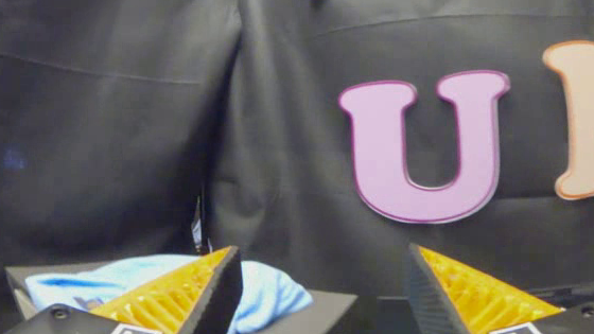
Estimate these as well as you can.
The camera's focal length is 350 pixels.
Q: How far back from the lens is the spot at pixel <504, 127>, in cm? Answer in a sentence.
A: From the viewpoint of this photo, the spot at pixel <504, 127> is 48.3 centimetres away.
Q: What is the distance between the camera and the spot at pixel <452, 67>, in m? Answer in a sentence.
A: From where the picture was taken, the spot at pixel <452, 67> is about 0.517 metres away.
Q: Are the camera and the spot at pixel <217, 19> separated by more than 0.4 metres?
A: Yes.
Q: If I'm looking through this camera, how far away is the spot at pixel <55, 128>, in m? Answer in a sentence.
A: The distance between the lens and the spot at pixel <55, 128> is 0.425 metres.
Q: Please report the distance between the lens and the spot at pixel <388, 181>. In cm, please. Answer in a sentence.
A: The estimated depth of the spot at pixel <388, 181> from the camera is 60.2 centimetres.
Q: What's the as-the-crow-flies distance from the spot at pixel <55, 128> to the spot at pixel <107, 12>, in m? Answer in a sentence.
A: The estimated distance from the spot at pixel <107, 12> to the spot at pixel <55, 128> is 0.248 metres.
